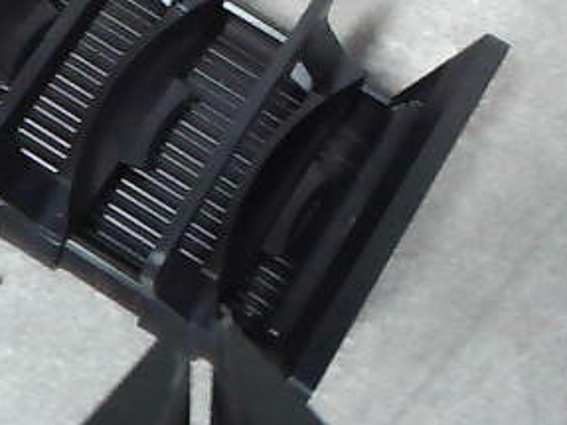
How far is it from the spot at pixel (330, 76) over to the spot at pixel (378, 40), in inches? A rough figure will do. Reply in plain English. About 2 in, straight-line.
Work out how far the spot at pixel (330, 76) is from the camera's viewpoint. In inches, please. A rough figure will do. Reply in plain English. Close to 12 in.
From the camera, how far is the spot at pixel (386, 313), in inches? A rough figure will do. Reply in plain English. It's 13 in away.
